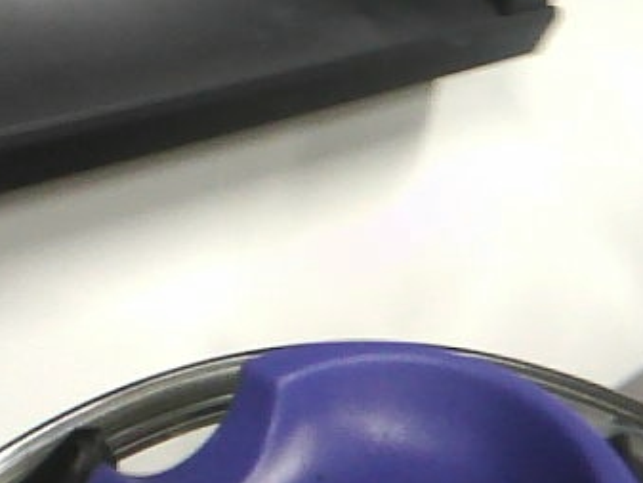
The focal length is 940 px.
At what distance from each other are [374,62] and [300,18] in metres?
0.037

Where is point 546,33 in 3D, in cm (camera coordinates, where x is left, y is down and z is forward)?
(-11.4, -10.6, 47.5)

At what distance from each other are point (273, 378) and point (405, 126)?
422 mm

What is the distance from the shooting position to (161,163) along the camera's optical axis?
42.4 centimetres

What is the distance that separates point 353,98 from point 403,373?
1.032ft

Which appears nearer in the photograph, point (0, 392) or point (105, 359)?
point (0, 392)

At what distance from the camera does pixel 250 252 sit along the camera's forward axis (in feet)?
1.530

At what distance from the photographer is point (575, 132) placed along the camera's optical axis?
24.50 inches

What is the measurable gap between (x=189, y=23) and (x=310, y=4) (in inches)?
2.40

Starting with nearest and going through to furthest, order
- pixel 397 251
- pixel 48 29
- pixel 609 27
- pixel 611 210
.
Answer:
1. pixel 48 29
2. pixel 397 251
3. pixel 609 27
4. pixel 611 210

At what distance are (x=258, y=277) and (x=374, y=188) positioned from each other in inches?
3.43

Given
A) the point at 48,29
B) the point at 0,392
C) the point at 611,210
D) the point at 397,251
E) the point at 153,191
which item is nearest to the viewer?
the point at 48,29

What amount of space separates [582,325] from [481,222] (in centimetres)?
15.6

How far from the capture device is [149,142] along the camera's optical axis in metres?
0.351

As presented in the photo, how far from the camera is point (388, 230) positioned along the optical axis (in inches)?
20.75

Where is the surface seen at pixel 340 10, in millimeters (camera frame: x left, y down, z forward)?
(-9, -102, 416)

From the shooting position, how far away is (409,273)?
1.795 feet

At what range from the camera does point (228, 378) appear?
18.6 cm

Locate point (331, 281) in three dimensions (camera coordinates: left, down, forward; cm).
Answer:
(-0.5, 2.2, 50.8)

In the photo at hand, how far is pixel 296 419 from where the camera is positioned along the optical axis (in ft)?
0.338

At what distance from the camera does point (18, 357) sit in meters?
0.396

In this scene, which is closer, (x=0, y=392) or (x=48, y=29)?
(x=48, y=29)
